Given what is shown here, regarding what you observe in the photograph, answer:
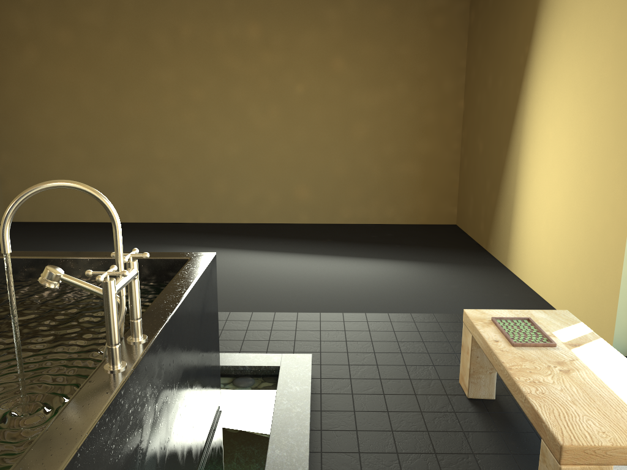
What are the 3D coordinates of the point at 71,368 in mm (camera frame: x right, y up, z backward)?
(-695, -409, -1563)

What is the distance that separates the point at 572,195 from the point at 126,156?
193 inches

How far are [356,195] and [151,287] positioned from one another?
4451 mm

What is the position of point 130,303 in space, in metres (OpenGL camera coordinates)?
(-0.49, -0.21, -1.46)

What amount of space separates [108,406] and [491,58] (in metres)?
5.07

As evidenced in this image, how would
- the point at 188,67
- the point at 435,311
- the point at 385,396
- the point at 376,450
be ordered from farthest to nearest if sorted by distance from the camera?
the point at 188,67, the point at 435,311, the point at 385,396, the point at 376,450

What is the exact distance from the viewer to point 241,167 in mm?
6460

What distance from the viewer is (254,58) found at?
6194 millimetres

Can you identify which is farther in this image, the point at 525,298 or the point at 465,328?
the point at 525,298

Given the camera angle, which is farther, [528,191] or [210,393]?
[528,191]

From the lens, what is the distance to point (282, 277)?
4.50 m

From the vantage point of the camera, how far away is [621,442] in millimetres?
1624

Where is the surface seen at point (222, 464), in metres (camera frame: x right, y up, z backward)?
(-0.35, -0.93, -2.12)

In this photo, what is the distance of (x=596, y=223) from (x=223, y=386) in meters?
2.37

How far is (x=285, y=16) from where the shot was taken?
6093 mm

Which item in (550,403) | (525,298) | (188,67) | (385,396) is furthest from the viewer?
(188,67)

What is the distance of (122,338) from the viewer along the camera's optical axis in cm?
150

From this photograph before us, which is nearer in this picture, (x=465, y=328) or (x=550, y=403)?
(x=550, y=403)

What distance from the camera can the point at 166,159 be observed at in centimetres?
645

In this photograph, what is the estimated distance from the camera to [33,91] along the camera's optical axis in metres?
6.29

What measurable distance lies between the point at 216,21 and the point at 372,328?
423 cm

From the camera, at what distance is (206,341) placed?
2203mm

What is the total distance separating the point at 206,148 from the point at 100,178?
1.33m
